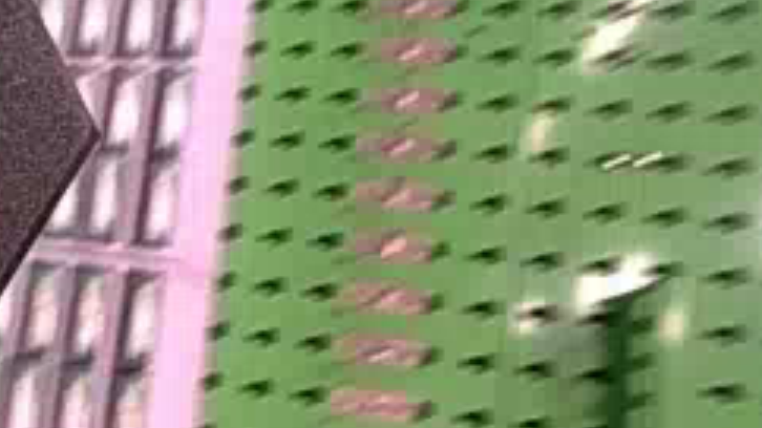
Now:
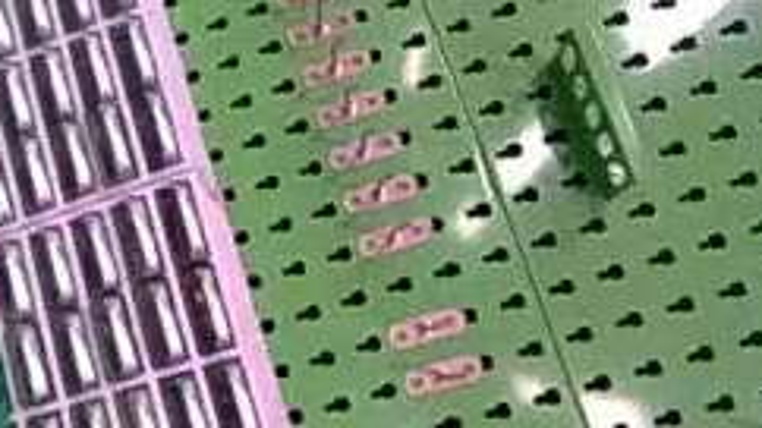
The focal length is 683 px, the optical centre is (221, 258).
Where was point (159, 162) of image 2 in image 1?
[146, 238]
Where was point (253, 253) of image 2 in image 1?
[222, 352]
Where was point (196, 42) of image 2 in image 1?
[262, 101]
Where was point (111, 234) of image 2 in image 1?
[64, 294]
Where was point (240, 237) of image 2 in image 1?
[218, 328]
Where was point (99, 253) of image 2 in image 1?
[41, 308]
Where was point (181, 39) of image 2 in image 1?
[246, 93]
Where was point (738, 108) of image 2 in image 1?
out of view
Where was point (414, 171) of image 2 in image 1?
[426, 343]
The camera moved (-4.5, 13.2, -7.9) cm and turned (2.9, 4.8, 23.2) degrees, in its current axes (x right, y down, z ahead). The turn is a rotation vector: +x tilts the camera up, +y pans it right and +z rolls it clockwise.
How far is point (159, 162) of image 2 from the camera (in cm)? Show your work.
In image 1: (146, 238)
Lens distortion: small
With the camera's turn undone = (146, 238) rotated by (-2.9, -4.8, -23.2) degrees = (94, 315)
Disparity in y = 315 - 162 = 153 px
Pixels from centre = 315 - 258 = 57 px
Depth = (focal length · move down - pixels from centre · move ahead) / disparity = (683 · 13.2 - 57 · (-7.9)) / 153 = (9015.6 - (-450.3)) / 153 = 9465.9 / 153 = 61.9 cm
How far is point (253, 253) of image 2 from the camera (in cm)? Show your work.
In image 1: (222, 352)
Lens distortion: small
With the camera's turn undone = (222, 352) rotated by (-2.9, -4.8, -23.2) degrees = (210, 390)
Disparity in y = 390 - 253 = 137 px
Pixels from centre = 390 - 258 = 132 px
Depth = (focal length · move down - pixels from centre · move ahead) / disparity = (683 · 13.2 - 132 · (-7.9)) / 137 = (9015.6 - (-1042.8)) / 137 = 10058.4 / 137 = 73.4 cm
